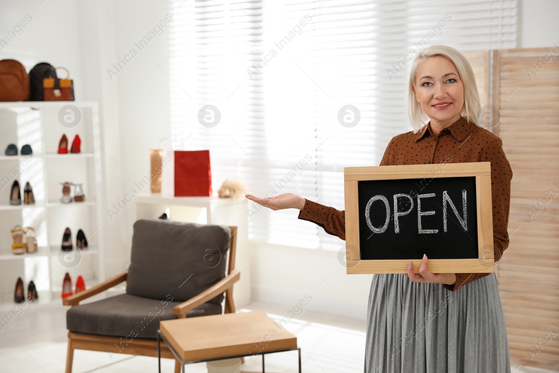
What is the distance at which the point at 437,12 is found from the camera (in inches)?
139

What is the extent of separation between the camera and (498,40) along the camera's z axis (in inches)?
129

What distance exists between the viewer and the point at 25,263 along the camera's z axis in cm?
467

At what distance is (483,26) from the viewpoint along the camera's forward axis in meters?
3.33

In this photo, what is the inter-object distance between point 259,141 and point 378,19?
144 centimetres

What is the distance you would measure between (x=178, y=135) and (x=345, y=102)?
1860 millimetres

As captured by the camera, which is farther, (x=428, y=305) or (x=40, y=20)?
(x=40, y=20)

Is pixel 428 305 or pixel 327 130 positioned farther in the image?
pixel 327 130

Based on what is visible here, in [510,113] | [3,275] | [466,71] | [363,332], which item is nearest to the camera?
[466,71]

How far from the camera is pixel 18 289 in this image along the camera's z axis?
14.2 feet

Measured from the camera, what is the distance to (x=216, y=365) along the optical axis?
2.38 m

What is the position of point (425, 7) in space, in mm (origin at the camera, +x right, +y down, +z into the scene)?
(1037, -1269, 3582)

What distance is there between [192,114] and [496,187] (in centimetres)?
374

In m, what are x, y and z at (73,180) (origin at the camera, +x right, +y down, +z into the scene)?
(-2.08, -0.06, 5.07)

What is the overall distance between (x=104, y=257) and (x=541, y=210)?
3.59 metres

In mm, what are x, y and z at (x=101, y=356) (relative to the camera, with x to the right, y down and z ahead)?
(-1206, 1148, 3414)

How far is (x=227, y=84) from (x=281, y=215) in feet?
4.28

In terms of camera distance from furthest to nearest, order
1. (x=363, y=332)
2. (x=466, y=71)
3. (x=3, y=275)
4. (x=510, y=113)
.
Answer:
(x=3, y=275) → (x=363, y=332) → (x=510, y=113) → (x=466, y=71)

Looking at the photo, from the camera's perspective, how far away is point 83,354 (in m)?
3.42

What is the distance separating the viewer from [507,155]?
3.00m

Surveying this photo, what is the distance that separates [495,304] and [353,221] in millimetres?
554

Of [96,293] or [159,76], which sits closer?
[96,293]

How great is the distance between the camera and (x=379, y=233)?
152 cm
